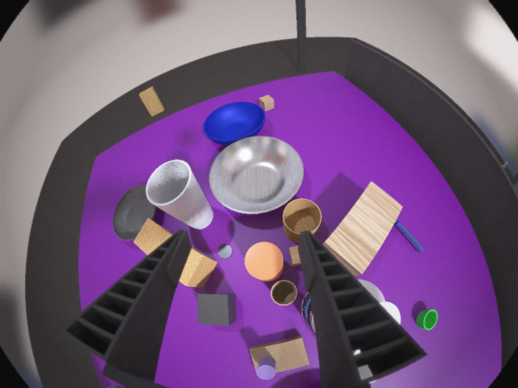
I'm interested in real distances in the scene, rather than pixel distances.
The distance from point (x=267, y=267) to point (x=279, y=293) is 2.6 inches.
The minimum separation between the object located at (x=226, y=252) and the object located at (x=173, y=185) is 1.7 inches.
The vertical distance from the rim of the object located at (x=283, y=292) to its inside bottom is 1.7 inches.
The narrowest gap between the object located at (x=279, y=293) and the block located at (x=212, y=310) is 2.1 inches.
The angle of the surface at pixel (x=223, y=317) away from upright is 88°.
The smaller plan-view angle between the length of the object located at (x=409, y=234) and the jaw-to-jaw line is 53°.
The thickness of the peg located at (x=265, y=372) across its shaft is 0.9 inches.
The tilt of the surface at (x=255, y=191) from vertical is 90°.
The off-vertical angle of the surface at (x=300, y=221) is 90°.
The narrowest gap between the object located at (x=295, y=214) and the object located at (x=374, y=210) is 0.7 inches.
